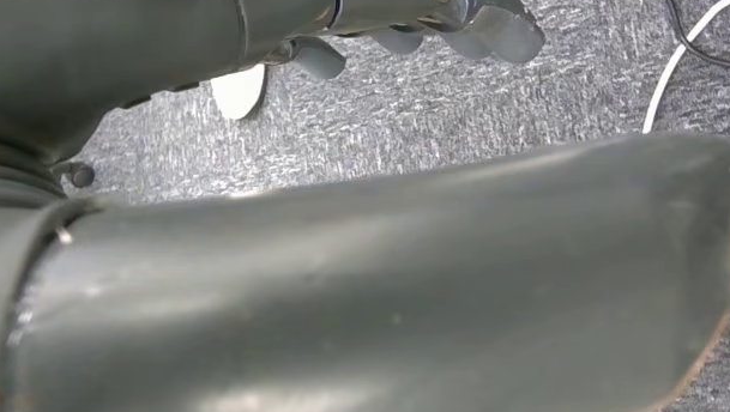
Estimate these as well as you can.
- How far away from the viewer does pixel (x=436, y=137) sit?
- About 586 millimeters from the camera.
- Please tell me the depth of the grey floor near (x=599, y=86) as seen from the camera.
- 475 millimeters, roughly.
